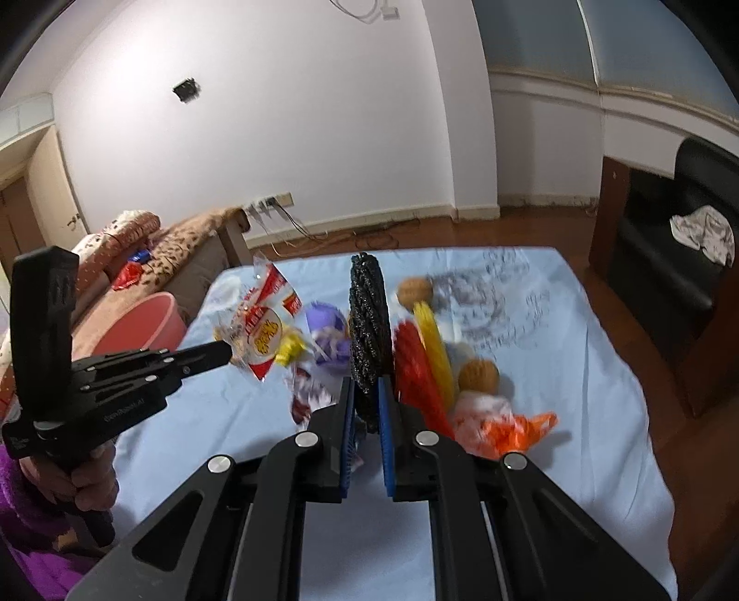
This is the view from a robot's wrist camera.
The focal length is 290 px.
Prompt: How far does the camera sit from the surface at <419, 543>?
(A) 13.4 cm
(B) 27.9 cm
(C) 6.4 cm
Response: (A)

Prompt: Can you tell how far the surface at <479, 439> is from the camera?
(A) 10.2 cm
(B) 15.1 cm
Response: (B)

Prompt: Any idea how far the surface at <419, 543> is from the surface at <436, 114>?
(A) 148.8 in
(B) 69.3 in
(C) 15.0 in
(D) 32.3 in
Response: (B)

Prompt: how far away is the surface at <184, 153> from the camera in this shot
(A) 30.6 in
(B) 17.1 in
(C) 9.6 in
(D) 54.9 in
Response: (D)

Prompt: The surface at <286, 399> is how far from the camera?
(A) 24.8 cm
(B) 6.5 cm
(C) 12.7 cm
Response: (A)

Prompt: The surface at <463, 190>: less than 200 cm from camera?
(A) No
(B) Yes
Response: (B)

